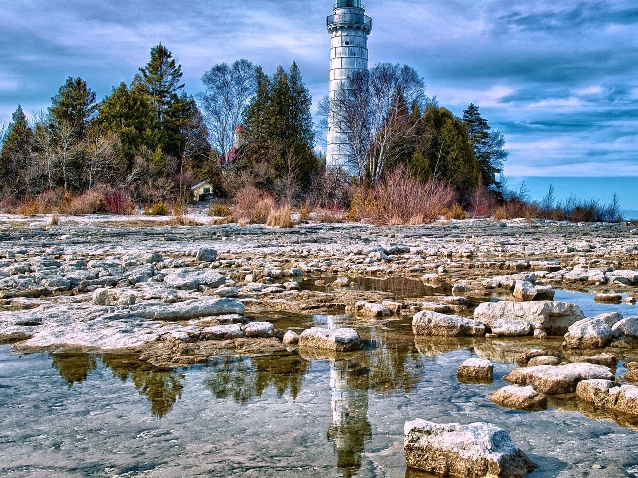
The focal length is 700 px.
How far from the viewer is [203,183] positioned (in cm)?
3274

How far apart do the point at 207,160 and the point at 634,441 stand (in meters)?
35.9

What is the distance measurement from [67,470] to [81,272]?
5.35 m

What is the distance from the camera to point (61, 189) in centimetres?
2892

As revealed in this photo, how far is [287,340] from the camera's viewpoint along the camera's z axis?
428cm

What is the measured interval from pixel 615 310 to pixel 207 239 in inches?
383

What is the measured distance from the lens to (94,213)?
75.7ft

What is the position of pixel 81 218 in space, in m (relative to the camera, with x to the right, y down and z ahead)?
(-6.84, -0.62, 21.45)

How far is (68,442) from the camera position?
266 centimetres

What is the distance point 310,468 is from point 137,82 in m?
38.3

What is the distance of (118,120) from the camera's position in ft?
109

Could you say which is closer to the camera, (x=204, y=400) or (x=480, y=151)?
(x=204, y=400)

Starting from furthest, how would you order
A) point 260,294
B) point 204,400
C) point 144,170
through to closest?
point 144,170 → point 260,294 → point 204,400

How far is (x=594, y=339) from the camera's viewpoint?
3.98 meters

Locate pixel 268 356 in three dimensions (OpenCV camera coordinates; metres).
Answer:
(-0.27, 0.66, 3.97)

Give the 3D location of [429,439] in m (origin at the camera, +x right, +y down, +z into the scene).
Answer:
(0.37, 0.66, 2.28)

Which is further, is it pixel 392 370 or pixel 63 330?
pixel 63 330

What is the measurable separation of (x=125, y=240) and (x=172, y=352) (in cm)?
989

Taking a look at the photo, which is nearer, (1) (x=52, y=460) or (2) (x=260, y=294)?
(1) (x=52, y=460)

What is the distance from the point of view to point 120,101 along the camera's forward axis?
33816 mm

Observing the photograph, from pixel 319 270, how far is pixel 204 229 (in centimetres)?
922

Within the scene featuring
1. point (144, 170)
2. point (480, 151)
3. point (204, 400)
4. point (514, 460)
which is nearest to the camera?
point (514, 460)

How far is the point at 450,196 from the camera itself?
25.1m
